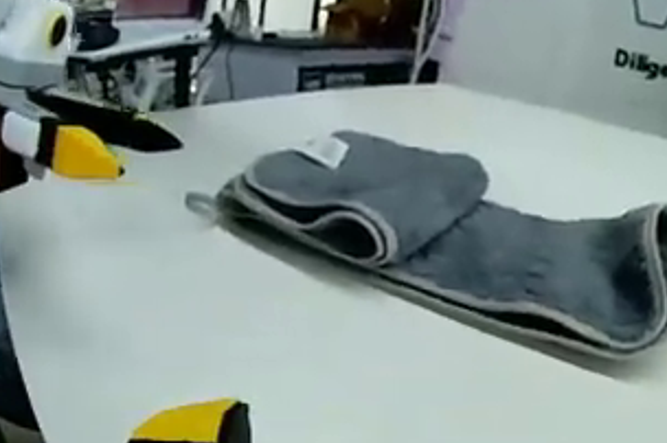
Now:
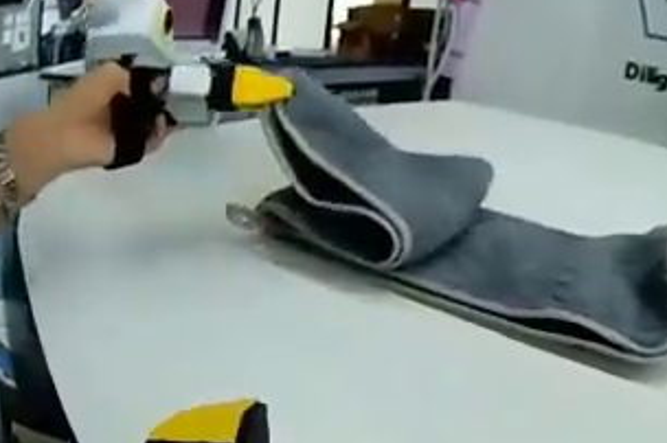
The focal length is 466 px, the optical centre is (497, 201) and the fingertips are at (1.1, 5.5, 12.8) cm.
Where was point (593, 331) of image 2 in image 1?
[567, 326]
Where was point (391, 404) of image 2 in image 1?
[368, 405]
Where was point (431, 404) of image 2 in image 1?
[406, 405]
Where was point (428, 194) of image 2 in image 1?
[412, 191]
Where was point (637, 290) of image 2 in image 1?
[613, 280]
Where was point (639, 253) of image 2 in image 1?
[614, 238]
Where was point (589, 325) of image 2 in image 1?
[562, 320]
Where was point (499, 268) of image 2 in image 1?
[469, 257]
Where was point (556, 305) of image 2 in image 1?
[529, 298]
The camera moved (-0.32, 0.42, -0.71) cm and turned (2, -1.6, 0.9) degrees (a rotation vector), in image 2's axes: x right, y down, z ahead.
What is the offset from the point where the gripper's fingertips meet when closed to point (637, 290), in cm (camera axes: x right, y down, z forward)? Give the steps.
Same point in image 1: (613, 280)
Lens distortion: too large to triangulate
Depth ≈ 32.4 cm
Right of the camera ≈ 10.2 cm
Down from the camera ≈ 6.5 cm
From the fingertips = (right, down, depth) − fingertips = (10.2, 6.5, 32.4) − (1.1, 5.5, 12.8) = (9.1, 1.0, 19.6) cm
Would the fingertips close on that exact spot? no
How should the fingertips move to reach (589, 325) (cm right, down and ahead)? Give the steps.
Same point in image 1: (562, 320)
Lens distortion: too large to triangulate
Depth ≈ 27.8 cm
Right of the camera ≈ 5.7 cm
Down from the camera ≈ 7.7 cm
From the fingertips = (right, down, depth) − fingertips = (5.7, 7.7, 27.8) − (1.1, 5.5, 12.8) = (4.6, 2.2, 15.0) cm
Would the fingertips close on that exact spot? no
